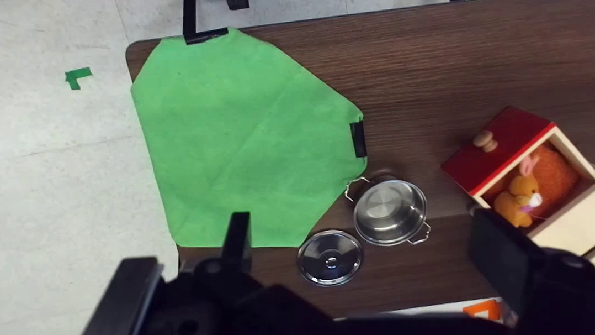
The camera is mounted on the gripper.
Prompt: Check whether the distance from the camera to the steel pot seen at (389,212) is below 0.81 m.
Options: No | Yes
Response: Yes

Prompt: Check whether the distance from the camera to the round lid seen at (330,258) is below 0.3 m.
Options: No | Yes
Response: No

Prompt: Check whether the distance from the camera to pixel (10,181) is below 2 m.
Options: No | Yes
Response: Yes

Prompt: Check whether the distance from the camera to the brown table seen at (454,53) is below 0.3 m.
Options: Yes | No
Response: No

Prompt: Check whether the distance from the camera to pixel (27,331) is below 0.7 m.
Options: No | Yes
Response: No

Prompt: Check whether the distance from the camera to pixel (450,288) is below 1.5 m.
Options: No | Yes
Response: Yes

